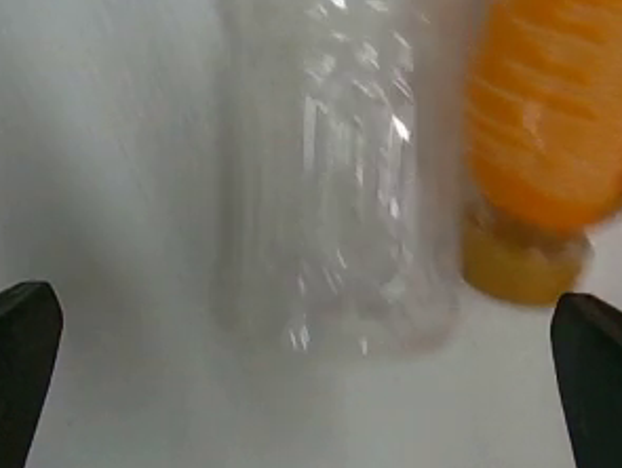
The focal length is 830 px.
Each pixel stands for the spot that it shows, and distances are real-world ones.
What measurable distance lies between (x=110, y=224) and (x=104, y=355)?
0.152ft

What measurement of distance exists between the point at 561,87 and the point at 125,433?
189mm

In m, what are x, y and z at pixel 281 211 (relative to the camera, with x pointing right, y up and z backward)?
(-0.010, 0.008, -0.281)

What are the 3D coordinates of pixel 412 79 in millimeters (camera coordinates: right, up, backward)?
(34, 51, -272)

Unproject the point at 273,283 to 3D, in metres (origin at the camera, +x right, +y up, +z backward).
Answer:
(-0.013, -0.017, -0.286)

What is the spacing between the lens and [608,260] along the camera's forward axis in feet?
0.943

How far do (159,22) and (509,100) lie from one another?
0.382ft

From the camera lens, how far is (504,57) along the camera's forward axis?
0.727ft

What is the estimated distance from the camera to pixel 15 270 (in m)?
0.283

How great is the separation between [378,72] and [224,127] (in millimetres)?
54

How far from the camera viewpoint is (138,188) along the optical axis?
278 mm

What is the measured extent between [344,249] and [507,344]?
68 millimetres

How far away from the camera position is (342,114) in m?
0.274

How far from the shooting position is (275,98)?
0.273 metres

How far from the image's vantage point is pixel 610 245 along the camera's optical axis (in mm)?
286

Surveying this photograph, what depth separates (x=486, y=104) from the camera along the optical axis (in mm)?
227

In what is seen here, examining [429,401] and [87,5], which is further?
[429,401]

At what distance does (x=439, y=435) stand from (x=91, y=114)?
0.165m

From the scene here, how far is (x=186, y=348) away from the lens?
290 mm
